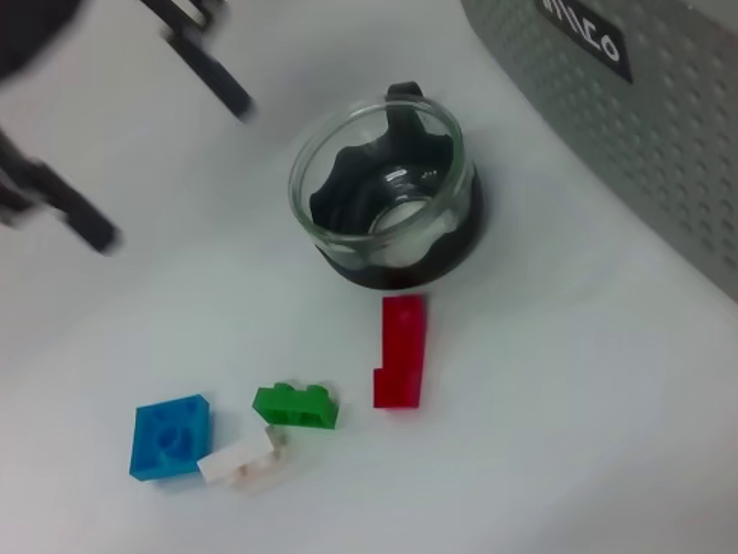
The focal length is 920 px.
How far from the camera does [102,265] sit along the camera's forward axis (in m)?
0.475

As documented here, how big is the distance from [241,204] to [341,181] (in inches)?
2.91

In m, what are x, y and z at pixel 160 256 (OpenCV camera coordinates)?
(-0.105, -0.010, 0.463)

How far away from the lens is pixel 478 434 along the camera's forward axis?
1.139ft

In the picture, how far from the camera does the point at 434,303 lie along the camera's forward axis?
0.386m

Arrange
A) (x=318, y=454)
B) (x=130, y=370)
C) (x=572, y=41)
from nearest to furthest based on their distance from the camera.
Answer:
(x=572, y=41) < (x=318, y=454) < (x=130, y=370)

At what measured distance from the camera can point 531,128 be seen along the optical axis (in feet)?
1.355

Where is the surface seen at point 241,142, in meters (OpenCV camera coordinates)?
(-0.067, -0.070, 0.483)

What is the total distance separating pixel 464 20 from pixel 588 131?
144mm

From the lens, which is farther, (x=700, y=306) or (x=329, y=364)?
(x=329, y=364)

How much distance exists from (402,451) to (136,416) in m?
0.121

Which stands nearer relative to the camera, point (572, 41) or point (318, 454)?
point (572, 41)

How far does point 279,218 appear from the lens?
0.445 meters

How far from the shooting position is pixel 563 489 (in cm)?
32.4

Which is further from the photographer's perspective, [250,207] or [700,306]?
[250,207]

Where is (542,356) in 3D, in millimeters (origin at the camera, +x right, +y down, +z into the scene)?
(67, 31, 354)

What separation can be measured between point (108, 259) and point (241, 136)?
0.094 metres

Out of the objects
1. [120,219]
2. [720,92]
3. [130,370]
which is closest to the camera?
[720,92]

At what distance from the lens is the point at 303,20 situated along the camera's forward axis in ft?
1.690

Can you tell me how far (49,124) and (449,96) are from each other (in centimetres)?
25.7

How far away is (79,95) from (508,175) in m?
0.289

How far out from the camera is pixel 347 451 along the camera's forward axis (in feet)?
1.197

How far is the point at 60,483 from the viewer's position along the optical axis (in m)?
0.412
